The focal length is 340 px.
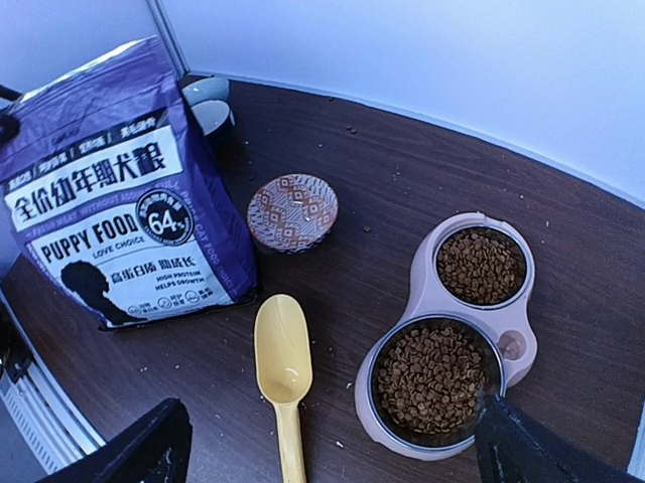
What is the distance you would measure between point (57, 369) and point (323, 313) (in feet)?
1.427

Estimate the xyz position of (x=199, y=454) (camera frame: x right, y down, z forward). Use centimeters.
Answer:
(-15.2, 25.4, 32.9)

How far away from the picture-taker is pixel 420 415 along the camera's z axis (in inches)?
11.63

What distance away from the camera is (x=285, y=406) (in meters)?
0.318

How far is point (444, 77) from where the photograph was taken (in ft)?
1.687

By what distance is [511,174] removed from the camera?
49.3 centimetres

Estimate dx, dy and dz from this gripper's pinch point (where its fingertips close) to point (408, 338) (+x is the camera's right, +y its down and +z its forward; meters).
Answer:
(0.081, 0.046, 0.240)

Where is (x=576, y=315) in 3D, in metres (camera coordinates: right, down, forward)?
(0.329, 0.101, 0.361)

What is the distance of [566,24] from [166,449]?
0.582 meters

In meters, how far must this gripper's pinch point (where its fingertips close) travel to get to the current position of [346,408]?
0.289

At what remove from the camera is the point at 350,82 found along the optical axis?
622 millimetres

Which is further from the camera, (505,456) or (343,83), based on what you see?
(343,83)

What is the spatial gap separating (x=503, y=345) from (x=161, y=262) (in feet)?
1.224

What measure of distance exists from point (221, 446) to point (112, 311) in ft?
0.691

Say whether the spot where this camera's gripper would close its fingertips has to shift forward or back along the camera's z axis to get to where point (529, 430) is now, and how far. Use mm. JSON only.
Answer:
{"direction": "back", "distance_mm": 27}

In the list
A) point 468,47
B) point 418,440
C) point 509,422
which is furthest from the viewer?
point 468,47

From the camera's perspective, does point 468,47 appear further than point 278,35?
No

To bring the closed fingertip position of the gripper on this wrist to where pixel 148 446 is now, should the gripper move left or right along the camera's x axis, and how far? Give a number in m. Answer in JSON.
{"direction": "left", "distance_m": 0.047}

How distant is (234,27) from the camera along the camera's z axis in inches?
24.84

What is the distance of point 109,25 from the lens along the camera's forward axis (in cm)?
56.8

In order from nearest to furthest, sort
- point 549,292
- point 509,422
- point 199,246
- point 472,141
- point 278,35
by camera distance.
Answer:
point 509,422, point 199,246, point 549,292, point 472,141, point 278,35

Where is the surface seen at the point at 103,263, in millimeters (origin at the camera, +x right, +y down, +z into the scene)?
(-241, 26, 314)

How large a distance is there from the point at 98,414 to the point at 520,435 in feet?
1.664

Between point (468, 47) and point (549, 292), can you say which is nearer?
point (549, 292)

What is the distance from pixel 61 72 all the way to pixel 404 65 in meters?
0.712

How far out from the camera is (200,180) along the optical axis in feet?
0.956

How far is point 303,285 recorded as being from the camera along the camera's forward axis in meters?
0.434
